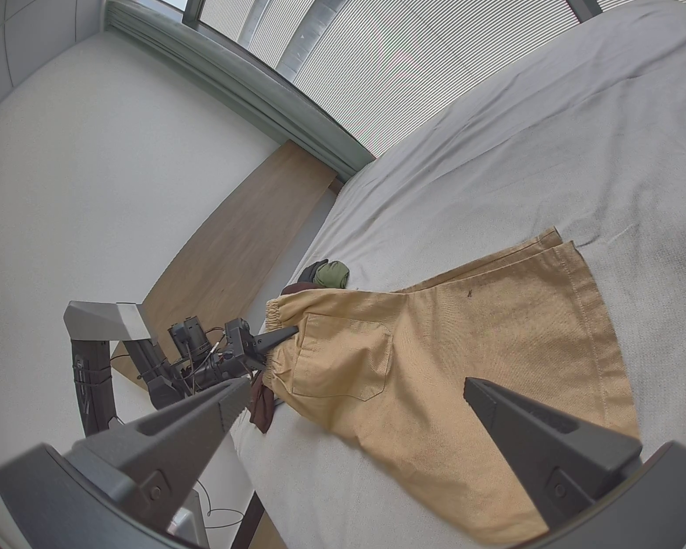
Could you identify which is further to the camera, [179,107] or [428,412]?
[179,107]

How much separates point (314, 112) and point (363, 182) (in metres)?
0.537

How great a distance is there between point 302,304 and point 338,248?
43.3 centimetres

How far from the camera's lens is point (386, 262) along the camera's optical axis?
1.541ft

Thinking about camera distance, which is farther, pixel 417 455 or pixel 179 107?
pixel 179 107

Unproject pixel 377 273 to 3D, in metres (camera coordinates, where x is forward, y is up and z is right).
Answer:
(0.472, 0.002, 0.073)

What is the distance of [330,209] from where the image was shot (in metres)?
1.344

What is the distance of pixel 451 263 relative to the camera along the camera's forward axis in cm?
31.6

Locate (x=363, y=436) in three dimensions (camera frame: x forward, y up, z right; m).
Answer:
(0.238, -0.194, 0.023)

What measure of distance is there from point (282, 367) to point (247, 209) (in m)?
0.957

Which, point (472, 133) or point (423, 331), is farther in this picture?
point (472, 133)

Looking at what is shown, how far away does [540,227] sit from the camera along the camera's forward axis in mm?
212

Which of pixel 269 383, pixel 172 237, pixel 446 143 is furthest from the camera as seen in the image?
pixel 172 237

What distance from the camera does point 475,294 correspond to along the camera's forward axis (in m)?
0.255

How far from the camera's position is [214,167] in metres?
1.063

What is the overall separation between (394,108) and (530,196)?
3.600 ft

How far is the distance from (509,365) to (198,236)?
44.24 inches

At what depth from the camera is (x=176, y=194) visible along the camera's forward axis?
930 millimetres

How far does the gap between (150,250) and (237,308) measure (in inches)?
18.56

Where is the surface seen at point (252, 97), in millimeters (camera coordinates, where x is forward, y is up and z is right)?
(1074, 1028, -551)

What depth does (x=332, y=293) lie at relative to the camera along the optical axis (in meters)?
0.351

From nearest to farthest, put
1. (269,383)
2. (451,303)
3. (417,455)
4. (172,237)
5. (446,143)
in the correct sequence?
(417,455) < (451,303) < (269,383) < (446,143) < (172,237)

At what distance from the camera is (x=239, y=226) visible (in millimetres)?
1023
